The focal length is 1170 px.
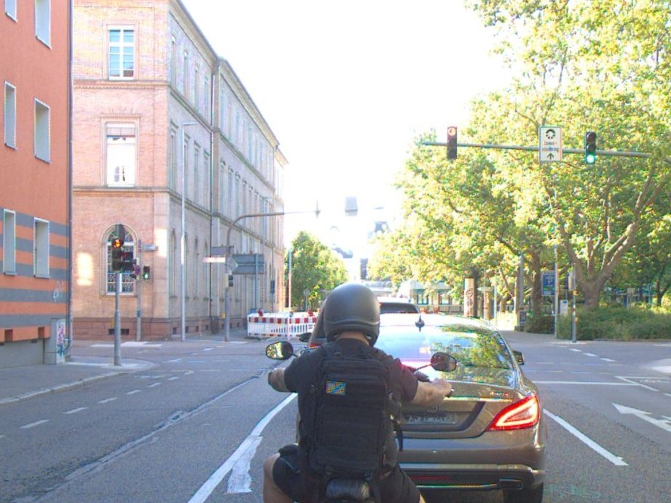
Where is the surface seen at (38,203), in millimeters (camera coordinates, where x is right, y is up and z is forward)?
(-7205, 1097, 28932)

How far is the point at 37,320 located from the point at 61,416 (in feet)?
40.3

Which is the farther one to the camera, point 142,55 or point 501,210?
point 501,210

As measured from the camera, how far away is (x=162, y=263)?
48603mm

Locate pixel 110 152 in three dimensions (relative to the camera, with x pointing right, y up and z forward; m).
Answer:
(-9.31, 3.90, 49.41)

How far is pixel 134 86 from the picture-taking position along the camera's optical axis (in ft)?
161

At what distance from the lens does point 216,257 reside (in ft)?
200

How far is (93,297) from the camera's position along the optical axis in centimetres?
4877

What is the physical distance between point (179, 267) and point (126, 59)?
10.6 metres

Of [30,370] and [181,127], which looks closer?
[30,370]

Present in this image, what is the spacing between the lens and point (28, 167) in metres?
28.2

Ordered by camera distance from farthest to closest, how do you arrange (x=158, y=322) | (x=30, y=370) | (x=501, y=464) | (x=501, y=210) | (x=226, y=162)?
(x=501, y=210) > (x=226, y=162) > (x=158, y=322) > (x=30, y=370) > (x=501, y=464)

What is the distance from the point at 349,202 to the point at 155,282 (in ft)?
30.8

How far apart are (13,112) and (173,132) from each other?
921 inches

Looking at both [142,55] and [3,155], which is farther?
[142,55]

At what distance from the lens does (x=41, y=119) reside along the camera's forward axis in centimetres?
3010

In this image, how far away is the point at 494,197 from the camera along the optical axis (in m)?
69.5

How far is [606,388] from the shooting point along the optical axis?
73.8 ft

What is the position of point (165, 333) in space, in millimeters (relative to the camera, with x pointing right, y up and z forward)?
(-6962, -3230, 48462)

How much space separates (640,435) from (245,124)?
61279 millimetres

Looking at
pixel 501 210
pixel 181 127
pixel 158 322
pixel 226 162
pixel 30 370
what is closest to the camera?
pixel 30 370

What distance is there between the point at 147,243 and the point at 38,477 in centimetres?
3820

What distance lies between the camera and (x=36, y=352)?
29249 mm
